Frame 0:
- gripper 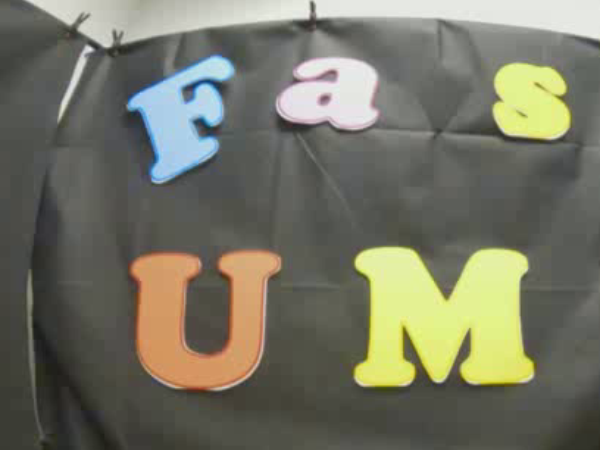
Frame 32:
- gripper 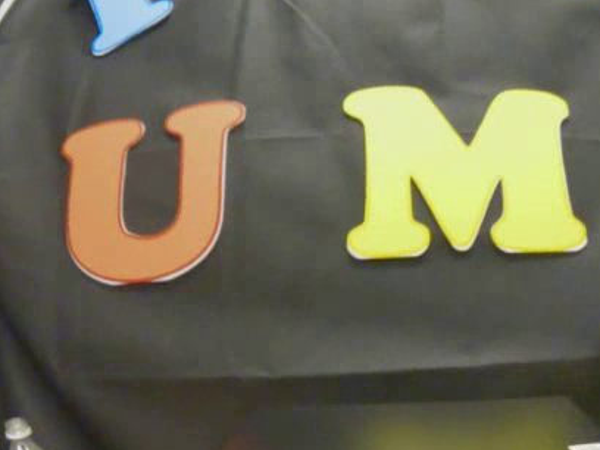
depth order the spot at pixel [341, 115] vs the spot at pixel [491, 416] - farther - The spot at pixel [341, 115].
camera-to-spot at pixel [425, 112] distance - 0.696 m.
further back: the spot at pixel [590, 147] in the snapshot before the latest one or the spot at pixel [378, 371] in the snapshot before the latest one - The spot at pixel [590, 147] in the snapshot before the latest one.
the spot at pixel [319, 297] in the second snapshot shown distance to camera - 0.633 m.
